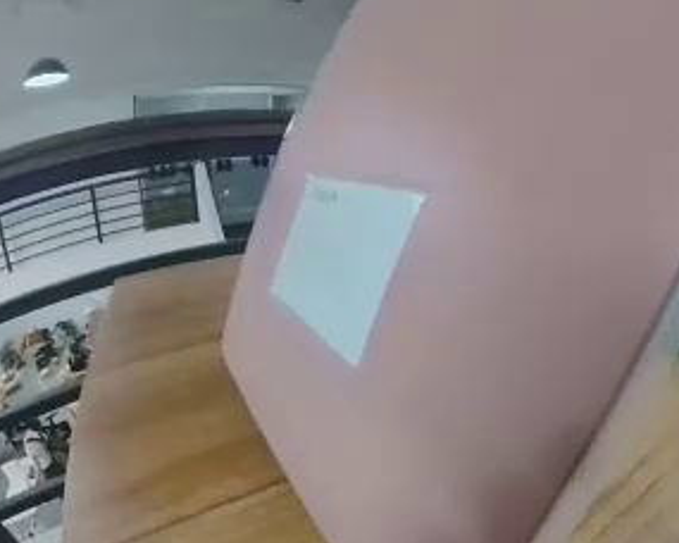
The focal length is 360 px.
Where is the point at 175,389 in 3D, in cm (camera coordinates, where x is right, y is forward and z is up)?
(-12.1, 26.3, -7.5)

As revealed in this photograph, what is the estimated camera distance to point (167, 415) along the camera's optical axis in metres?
0.233

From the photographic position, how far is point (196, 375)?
27.9cm

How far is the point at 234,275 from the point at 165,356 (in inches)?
8.44

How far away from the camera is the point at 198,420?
8.82 inches

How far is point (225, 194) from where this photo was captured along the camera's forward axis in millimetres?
7437

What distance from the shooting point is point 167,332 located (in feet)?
1.192

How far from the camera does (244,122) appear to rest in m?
0.679

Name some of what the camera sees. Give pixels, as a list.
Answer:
- pink box (520,217)

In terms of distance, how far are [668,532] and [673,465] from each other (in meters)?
0.059

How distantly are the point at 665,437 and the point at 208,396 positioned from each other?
319 millimetres

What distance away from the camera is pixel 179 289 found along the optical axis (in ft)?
1.591

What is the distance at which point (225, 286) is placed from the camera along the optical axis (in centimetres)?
47.9

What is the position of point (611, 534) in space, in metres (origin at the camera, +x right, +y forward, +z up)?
(0.116, 0.100, -0.117)

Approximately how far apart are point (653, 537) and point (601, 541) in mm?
31
